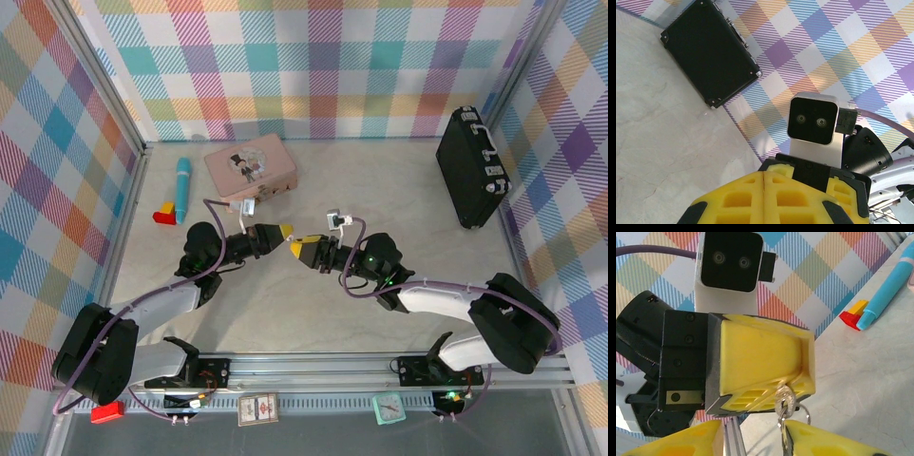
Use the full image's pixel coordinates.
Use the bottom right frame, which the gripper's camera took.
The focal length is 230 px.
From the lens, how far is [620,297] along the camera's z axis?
574mm

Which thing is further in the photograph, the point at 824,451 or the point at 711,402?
the point at 711,402

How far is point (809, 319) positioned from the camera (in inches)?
27.89

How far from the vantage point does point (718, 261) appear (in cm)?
15.3

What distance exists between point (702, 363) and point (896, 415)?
289 millimetres

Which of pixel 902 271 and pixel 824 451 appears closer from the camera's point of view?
pixel 824 451

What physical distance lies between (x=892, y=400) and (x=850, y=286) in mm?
468

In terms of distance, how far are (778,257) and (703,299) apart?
0.541 metres

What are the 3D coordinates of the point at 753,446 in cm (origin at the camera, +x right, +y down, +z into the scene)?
(-2.5, 23.4, 51.6)

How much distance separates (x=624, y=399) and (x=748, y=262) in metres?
0.210

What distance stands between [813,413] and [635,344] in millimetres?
348

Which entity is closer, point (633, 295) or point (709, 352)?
point (709, 352)

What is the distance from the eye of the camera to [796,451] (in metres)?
0.068

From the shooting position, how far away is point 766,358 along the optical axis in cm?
9.3

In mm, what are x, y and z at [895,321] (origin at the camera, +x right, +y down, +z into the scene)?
(248, -43, 450)

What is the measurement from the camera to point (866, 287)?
2.065 ft

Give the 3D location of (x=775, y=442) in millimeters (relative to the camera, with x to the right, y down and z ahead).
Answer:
(21, 202, 471)

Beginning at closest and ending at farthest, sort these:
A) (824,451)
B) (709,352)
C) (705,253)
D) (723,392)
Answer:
1. (824,451)
2. (723,392)
3. (709,352)
4. (705,253)

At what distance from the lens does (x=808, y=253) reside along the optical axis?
67.2 cm

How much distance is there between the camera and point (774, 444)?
46.9cm

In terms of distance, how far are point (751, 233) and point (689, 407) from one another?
126 millimetres

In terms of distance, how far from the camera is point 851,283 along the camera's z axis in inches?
28.35

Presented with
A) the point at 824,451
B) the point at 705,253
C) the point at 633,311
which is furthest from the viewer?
the point at 633,311
